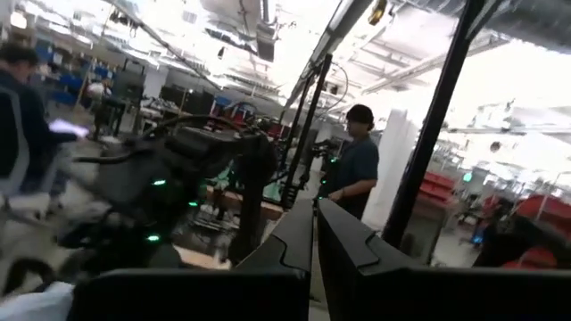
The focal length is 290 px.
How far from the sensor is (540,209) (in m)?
3.694

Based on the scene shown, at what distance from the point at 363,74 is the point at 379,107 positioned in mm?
668

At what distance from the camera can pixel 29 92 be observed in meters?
1.829

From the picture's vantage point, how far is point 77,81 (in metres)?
4.885

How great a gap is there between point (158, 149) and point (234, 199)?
1.593 meters

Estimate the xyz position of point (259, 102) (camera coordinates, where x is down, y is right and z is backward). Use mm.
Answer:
(-1124, -517, -5317)

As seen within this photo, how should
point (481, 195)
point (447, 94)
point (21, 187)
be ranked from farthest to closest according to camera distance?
point (481, 195), point (21, 187), point (447, 94)

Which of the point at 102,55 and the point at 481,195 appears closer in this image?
the point at 481,195

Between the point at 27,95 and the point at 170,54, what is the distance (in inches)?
151.56

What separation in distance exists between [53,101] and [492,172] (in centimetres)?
694.3

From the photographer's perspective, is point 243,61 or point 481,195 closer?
point 481,195

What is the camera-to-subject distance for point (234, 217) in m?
3.216

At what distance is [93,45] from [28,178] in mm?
3957

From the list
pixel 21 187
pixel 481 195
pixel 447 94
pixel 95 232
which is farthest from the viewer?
pixel 481 195

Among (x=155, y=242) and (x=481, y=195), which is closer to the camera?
(x=155, y=242)

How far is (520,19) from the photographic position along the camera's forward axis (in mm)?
2438

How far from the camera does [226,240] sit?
9.174 feet

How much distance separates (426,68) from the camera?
425.7cm

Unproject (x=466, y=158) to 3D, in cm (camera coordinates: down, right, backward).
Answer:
(-7.5, 268.1, -430.4)

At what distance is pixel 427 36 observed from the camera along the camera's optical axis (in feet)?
12.263

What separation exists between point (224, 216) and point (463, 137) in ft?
12.130

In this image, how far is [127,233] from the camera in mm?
315

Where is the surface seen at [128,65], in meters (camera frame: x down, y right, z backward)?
(-1.761, -2.853, -5.166)
